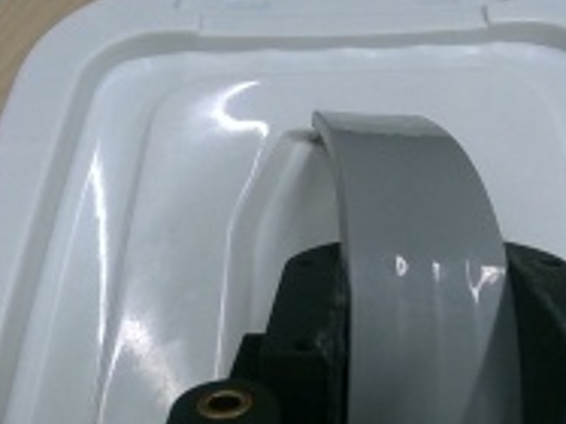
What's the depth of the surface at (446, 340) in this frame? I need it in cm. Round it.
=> 8 cm
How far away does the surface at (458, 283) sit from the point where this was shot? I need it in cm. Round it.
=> 9 cm
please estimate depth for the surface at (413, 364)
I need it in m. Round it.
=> 0.08 m
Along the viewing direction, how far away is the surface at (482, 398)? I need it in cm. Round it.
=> 8 cm
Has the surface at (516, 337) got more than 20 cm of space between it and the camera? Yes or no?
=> No
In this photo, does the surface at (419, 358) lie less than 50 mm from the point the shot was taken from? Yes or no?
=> No
